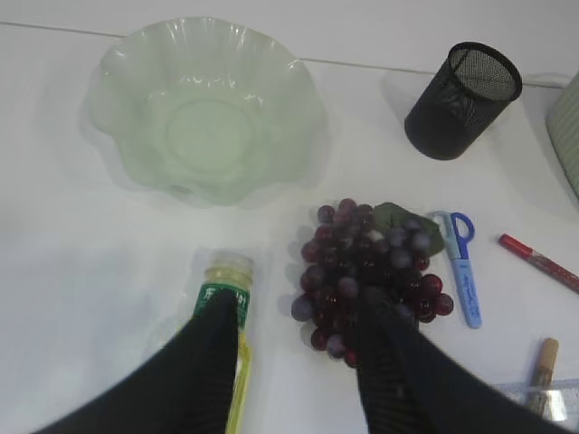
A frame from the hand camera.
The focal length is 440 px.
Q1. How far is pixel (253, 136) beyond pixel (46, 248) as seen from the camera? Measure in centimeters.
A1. 9.8 cm

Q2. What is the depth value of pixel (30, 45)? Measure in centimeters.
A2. 46.0 cm

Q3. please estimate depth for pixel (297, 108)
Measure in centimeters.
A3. 45.7 cm

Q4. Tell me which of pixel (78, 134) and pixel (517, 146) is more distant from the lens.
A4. Pixel (517, 146)

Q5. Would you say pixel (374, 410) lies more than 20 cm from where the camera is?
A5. No

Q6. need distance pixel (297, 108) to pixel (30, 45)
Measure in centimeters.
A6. 28.1 cm

